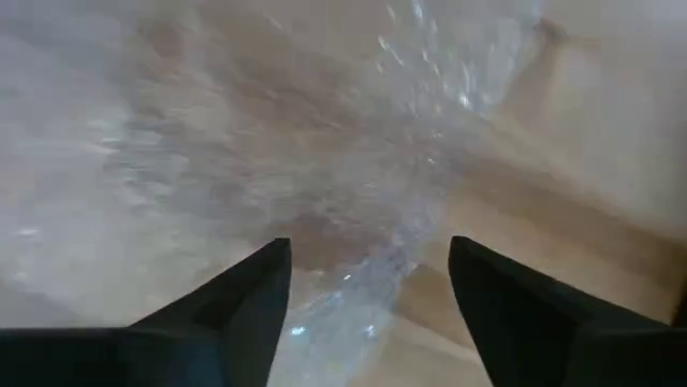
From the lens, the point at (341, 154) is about 117 millimeters away.
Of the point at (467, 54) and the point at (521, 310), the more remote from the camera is the point at (467, 54).
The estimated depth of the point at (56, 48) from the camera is 111 millimeters.
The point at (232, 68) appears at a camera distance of 115 millimeters.
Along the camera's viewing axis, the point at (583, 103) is 123 millimeters out.
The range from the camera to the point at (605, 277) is 123 millimeters.
